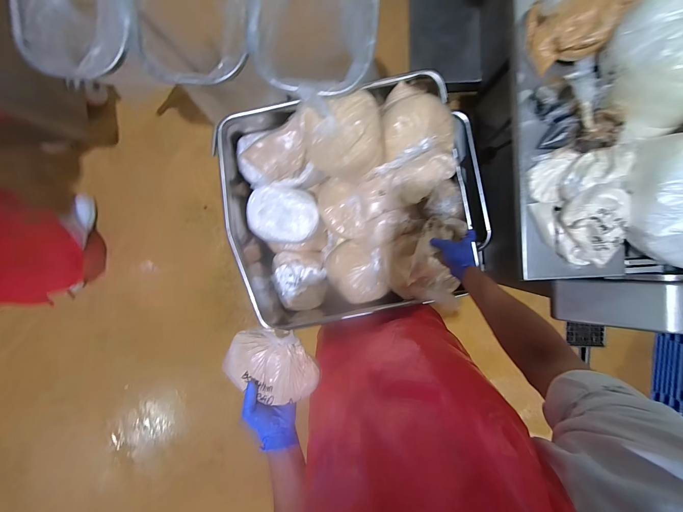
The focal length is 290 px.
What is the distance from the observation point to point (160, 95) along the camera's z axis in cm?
154.0

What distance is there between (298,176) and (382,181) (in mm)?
296

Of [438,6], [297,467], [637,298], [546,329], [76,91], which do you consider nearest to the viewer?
[546,329]

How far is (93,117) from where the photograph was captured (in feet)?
4.96

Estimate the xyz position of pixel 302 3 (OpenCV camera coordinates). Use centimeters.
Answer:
(-10.4, -67.2, 77.7)

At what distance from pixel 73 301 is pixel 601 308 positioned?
2303mm

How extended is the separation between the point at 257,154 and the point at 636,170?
890mm

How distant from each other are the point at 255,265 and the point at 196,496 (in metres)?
1.75

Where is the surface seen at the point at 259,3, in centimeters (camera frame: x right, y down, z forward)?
(-20.5, -63.2, 73.2)

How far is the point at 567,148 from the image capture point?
0.57m

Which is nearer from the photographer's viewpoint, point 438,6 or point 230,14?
point 230,14

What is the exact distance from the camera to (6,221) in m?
1.24

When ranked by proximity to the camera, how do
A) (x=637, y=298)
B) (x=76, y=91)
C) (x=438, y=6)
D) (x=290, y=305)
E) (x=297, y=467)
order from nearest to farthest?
(x=297, y=467), (x=637, y=298), (x=290, y=305), (x=76, y=91), (x=438, y=6)

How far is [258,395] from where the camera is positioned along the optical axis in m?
0.56

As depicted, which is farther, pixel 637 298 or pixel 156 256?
pixel 156 256

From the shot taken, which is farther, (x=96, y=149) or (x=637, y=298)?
(x=96, y=149)

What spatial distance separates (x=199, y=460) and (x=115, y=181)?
1.71 meters

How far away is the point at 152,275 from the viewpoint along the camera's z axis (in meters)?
1.69

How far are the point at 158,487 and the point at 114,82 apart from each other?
229.9 centimetres

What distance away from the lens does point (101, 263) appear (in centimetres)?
165.5

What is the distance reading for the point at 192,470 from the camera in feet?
5.86

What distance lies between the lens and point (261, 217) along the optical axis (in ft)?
3.19

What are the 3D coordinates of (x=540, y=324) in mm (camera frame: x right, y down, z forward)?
(308, 105, 453)
